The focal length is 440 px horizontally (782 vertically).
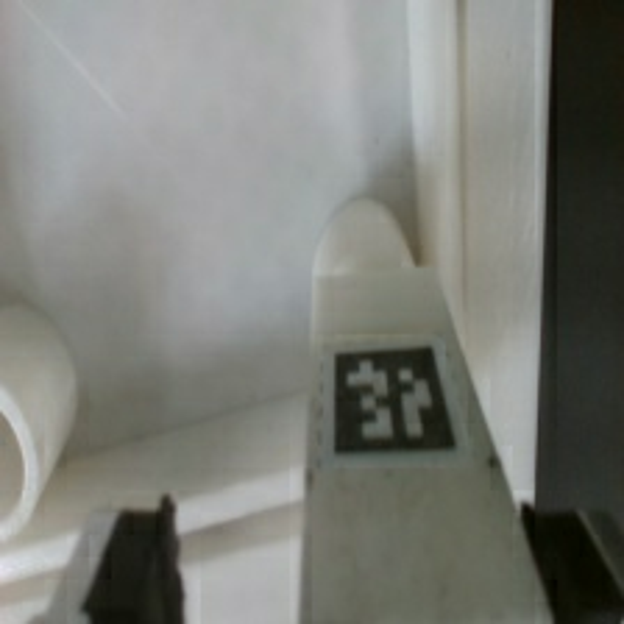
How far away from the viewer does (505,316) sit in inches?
4.93

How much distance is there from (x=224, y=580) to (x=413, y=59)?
0.111 metres

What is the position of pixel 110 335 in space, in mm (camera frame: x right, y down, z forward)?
(-70, 6, 151)

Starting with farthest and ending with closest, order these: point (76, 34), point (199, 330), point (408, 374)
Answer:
1. point (199, 330)
2. point (76, 34)
3. point (408, 374)

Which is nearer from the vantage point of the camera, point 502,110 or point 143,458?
point 502,110

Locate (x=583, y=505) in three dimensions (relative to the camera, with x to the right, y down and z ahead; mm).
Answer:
(106, 44, 175)

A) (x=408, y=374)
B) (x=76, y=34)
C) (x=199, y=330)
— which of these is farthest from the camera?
(x=199, y=330)

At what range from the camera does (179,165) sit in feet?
0.455

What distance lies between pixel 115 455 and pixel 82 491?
0.012 metres

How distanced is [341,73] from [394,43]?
0.054 feet

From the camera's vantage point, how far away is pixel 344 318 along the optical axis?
0.108 metres

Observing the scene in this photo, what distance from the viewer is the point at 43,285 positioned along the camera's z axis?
14.6cm

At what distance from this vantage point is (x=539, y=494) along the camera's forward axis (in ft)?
0.567

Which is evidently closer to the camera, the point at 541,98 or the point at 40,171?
the point at 541,98

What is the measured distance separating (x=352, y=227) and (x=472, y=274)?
0.122ft

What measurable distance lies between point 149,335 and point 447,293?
0.098 m

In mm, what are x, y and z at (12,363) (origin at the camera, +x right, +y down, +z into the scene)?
(-92, 10, 134)

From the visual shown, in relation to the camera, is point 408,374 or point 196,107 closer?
point 408,374

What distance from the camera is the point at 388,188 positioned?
142 millimetres

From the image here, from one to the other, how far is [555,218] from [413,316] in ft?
0.232

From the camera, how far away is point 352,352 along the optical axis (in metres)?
0.100

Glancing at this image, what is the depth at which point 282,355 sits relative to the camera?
0.154m

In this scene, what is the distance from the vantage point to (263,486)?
0.461ft
